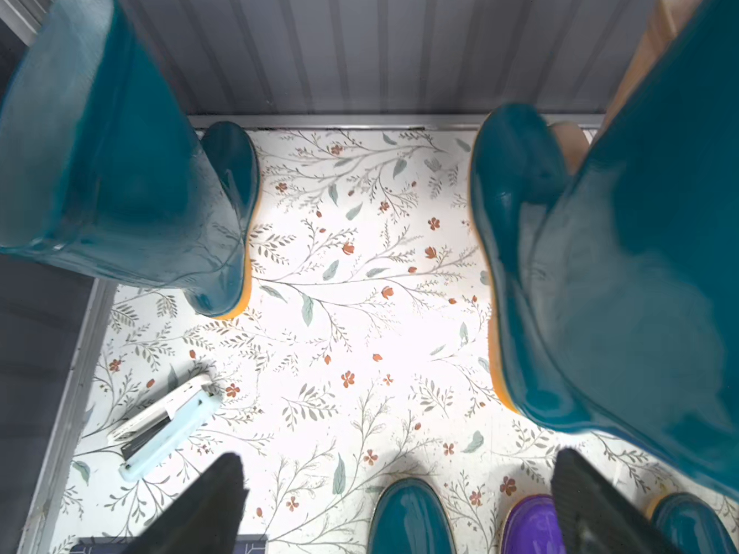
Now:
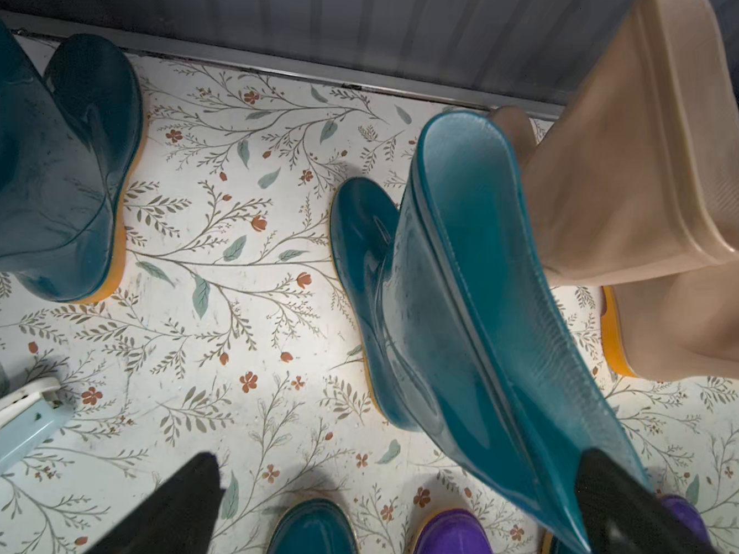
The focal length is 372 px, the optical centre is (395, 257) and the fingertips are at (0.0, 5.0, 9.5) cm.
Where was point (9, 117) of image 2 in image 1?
[192, 179]
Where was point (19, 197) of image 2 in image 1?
[196, 235]
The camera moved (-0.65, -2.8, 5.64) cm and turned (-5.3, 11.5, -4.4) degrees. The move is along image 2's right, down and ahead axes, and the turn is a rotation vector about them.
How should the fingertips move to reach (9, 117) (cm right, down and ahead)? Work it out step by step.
Same point in image 1: (192, 179)
Lens distortion: small
Corrected for the turn = (192, 179) rotated by (5.3, -11.5, 4.4) degrees = (83, 106)
Disparity in x = 83 - 9 = 74 px
Pixels from centre = 83 - 395 = -312 px
Depth = (focal length · move right - pixels from centre · move ahead) / disparity = (372 · (-0.65) - (-312) · 5.64) / 74 = (-241.8 - (-1759.68)) / 74 = 1517.88 / 74 = 20.5 cm
Right of the camera ≈ -21.3 cm
Down from the camera ≈ -7.3 cm
Offset = (right, down, depth) - fingertips = (-21.3, -7.3, 20.5) - (0.0, 5.0, 9.5) = (-21.3, -12.3, 11.0) cm
Between the fingers? no
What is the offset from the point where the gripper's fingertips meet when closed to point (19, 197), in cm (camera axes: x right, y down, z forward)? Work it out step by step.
Same point in image 1: (196, 235)
Lens distortion: small
Corrected for the turn = (196, 235) rotated by (5.3, -11.5, 4.4) degrees = (87, 173)
Disparity in x = 87 - 19 = 68 px
Pixels from centre = 87 - 395 = -308 px
Depth = (focal length · move right - pixels from centre · move ahead) / disparity = (372 · (-0.65) - (-308) · 5.64) / 68 = (-241.8 - (-1737.12)) / 68 = 1495.32 / 68 = 22.0 cm
Right of the camera ≈ -22.3 cm
Down from the camera ≈ -3.3 cm
Offset = (right, down, depth) - fingertips = (-22.3, -3.3, 22.0) - (0.0, 5.0, 9.5) = (-22.3, -8.3, 12.5) cm
Between the fingers? no
